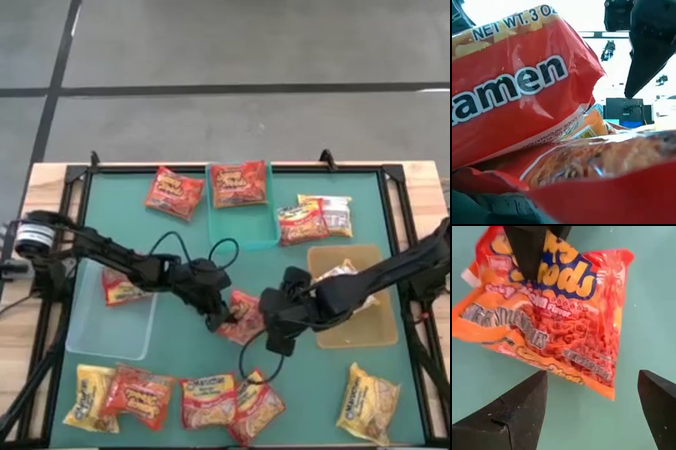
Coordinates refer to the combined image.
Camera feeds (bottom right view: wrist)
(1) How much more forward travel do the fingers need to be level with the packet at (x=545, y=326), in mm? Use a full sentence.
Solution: The forward offset of the packet at (x=545, y=326) from the gripper's fingertips along the gripper's pointing direction is 19 mm.
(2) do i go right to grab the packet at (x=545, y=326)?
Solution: No
